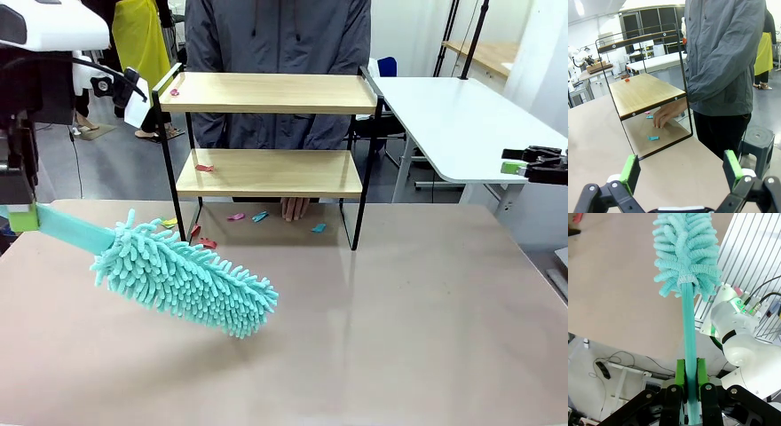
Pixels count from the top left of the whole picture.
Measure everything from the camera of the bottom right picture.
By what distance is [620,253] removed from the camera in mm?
402

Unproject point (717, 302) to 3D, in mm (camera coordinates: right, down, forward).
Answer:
(169, -68, 620)

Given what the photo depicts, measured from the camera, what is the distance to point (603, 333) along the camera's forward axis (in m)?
0.562

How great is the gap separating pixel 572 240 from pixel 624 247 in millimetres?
177

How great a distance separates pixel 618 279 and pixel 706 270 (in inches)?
14.84

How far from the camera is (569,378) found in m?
2.373

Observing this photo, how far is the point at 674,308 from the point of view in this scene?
494mm

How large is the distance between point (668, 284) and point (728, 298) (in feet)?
1.660

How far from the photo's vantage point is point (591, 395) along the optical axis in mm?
2608

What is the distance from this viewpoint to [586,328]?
0.553 meters

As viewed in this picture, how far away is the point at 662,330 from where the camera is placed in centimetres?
54.3

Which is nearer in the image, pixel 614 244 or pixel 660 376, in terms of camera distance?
pixel 614 244

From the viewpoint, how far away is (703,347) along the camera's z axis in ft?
5.694

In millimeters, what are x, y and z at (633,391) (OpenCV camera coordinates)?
(-645, 1124, 2304)

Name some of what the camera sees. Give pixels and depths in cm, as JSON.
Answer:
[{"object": "duster", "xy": [686, 248], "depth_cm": 13.3}]

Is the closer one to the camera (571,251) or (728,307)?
(571,251)

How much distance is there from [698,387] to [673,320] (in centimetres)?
40.5

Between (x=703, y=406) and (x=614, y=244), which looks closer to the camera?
(x=703, y=406)
